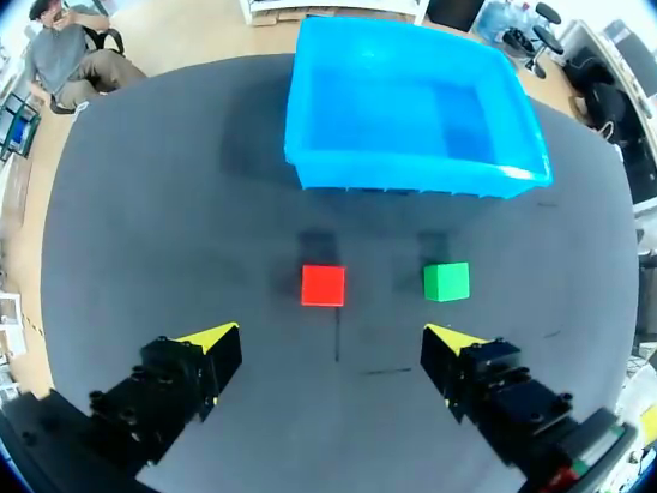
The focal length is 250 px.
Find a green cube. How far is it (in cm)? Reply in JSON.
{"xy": [445, 281], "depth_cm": 18.1}
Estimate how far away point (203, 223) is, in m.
0.212
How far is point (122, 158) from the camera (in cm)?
22.0
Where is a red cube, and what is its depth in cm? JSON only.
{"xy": [323, 289], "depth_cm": 17.9}
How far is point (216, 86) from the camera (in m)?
0.242
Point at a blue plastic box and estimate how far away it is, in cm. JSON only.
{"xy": [403, 107], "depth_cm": 23.2}
